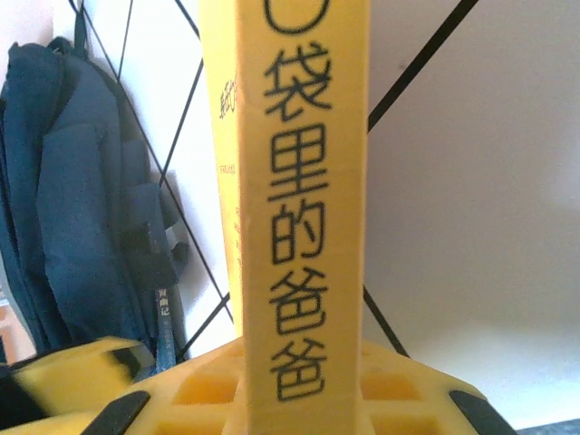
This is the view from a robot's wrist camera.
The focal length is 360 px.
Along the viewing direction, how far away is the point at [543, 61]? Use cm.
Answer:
8.2 centimeters
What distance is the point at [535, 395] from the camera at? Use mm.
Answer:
95 millimeters
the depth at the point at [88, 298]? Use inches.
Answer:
8.6 inches
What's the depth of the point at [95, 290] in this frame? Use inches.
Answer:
8.6 inches
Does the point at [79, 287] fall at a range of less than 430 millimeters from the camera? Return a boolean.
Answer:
true
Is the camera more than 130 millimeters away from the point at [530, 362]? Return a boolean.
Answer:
false
